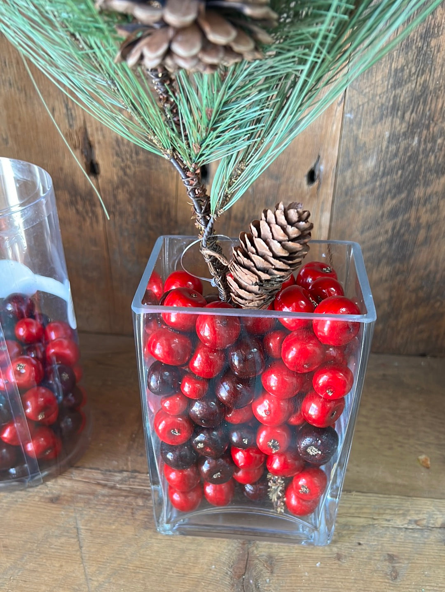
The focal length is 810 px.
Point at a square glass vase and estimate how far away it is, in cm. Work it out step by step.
Location: (248, 404)
Edge pixels: (229, 245), (246, 536)
Size in the image = sqrt((246 - 229)^2 + (536 - 245)^2) = 291 px
True size: about 14.1 cm
Distance = focal length * true size / size in the image = 810 * 14.1 / 291 = 39.2 cm
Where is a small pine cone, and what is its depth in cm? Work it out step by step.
Location: (268, 255)
Edge pixels: (237, 304), (300, 204)
Size in the image = sqrt((300 - 237)^2 + (304 - 204)^2) = 118 px
True size: about 5.2 cm
Distance = focal length * true size / size in the image = 810 * 5.2 / 118 = 35.7 cm
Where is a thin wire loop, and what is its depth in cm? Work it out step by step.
Location: (197, 243)
Edge pixels: (190, 274), (218, 234)
Size in the image = sqrt((218 - 190)^2 + (274 - 234)^2) = 49 px
True size: about 2.5 cm
Distance = focal length * true size / size in the image = 810 * 2.5 / 49 = 41.3 cm
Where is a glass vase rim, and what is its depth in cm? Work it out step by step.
Location: (258, 312)
Edge pixels: (137, 289), (371, 294)
Size in the image = sqrt((371 - 137)^2 + (294 - 289)^2) = 234 px
True size: about 10.9 cm
Distance = focal length * true size / size in the image = 810 * 10.9 / 234 = 37.7 cm
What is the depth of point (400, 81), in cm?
44.7
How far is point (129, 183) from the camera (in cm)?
49.8
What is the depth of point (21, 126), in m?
0.48
